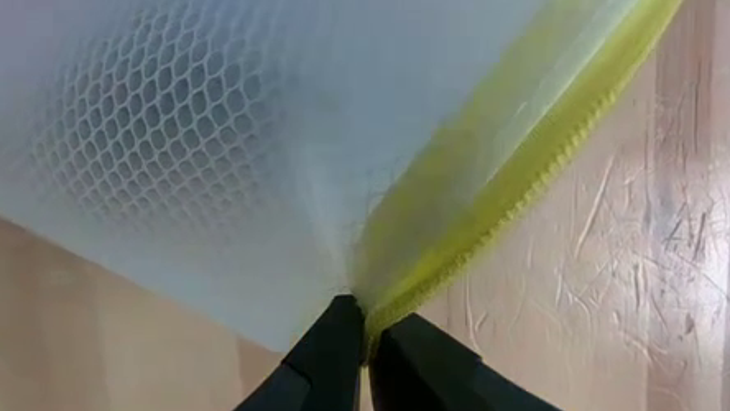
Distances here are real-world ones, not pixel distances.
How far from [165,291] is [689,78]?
224 mm

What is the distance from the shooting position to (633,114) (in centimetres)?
22.5

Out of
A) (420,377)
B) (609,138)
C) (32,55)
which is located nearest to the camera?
(420,377)

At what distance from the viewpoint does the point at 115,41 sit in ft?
0.485

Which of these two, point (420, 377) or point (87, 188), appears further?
point (87, 188)

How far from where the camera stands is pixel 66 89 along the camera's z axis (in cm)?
14.7

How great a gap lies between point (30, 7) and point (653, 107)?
0.750 ft

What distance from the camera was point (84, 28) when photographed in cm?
14.7

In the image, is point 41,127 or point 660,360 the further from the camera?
point 660,360

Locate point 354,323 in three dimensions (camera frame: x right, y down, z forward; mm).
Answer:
(-2, 20, 88)

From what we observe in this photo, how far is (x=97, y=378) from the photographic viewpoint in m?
0.164

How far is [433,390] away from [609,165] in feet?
0.611

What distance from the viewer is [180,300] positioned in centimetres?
16.9

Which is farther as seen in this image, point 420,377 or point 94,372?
point 94,372

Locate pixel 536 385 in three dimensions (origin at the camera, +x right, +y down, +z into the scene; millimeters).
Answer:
(71, 75, 224)

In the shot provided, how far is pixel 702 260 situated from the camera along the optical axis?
24.7 centimetres

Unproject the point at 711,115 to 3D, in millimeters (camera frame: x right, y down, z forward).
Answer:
(145, -37, 239)

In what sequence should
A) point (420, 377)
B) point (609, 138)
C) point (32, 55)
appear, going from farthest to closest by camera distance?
point (609, 138), point (32, 55), point (420, 377)

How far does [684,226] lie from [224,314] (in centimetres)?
19.9

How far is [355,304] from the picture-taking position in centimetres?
9.6

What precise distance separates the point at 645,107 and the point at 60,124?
0.217 metres

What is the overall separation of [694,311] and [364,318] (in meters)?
0.218

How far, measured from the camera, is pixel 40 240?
15.4 cm
